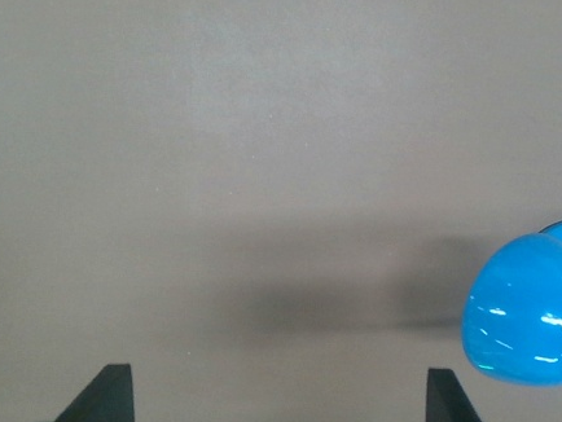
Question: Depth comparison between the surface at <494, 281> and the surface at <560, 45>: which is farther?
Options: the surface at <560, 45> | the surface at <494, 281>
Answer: the surface at <560, 45>

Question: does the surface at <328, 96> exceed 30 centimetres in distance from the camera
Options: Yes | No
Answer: Yes

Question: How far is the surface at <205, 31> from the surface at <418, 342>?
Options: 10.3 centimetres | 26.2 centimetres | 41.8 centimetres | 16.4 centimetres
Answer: 41.8 centimetres

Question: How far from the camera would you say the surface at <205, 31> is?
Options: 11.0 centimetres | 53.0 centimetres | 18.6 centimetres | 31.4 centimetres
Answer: 53.0 centimetres

